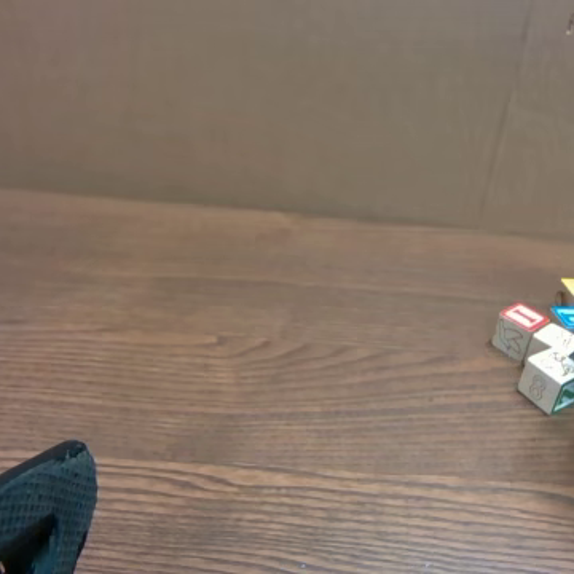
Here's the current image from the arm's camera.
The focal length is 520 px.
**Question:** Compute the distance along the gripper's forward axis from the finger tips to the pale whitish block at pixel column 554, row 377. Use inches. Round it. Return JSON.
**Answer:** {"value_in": 9}

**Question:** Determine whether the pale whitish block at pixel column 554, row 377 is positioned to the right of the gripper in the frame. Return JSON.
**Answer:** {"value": true}

